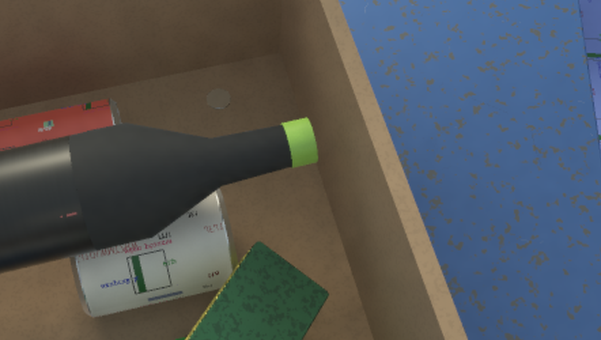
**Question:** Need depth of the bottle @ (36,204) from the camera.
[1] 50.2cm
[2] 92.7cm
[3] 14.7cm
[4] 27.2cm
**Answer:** 1

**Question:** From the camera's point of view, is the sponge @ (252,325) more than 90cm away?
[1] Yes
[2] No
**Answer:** 2

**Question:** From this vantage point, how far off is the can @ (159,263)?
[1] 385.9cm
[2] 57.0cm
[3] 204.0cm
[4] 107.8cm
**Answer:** 2

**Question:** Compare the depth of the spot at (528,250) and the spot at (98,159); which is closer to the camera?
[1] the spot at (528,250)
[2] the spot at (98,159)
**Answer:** 2

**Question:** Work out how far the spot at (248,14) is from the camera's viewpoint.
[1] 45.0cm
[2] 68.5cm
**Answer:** 2

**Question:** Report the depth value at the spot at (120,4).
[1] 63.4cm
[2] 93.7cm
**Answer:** 1

